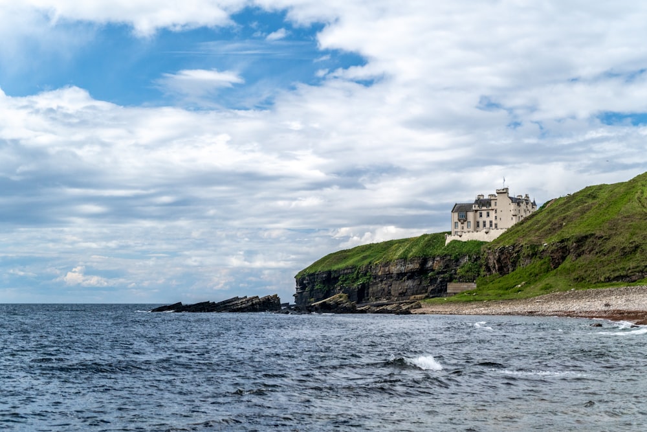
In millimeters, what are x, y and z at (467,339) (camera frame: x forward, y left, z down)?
(53156, -13242, 11368)

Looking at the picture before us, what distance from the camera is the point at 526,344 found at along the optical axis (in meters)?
47.2

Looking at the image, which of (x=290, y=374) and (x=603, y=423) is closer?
(x=603, y=423)

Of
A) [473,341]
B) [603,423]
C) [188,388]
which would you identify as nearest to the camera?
[603,423]

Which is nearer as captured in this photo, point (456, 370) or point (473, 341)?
point (456, 370)

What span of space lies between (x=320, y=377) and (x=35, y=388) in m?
14.6

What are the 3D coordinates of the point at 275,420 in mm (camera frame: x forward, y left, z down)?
(21578, 1776, 7635)

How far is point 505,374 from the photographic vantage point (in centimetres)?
3170

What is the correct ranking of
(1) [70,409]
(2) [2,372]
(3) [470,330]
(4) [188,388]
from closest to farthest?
(1) [70,409]
(4) [188,388]
(2) [2,372]
(3) [470,330]

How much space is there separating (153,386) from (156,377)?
130 inches

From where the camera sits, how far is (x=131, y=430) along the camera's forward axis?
66.6 ft

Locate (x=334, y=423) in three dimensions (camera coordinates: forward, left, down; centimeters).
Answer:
(2089, -41, 751)

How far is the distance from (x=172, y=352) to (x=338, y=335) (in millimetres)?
21152

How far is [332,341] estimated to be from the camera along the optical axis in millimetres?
54250

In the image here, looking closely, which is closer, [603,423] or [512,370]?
[603,423]

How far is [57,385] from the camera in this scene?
1182 inches

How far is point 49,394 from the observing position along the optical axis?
27.7 meters

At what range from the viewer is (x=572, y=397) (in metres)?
24.7

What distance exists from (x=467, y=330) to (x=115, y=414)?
160ft

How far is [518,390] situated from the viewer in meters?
26.9

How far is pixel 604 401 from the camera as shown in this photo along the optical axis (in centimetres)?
2389

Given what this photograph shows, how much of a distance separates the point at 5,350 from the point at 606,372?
45.3 meters

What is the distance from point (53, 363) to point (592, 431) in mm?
33770
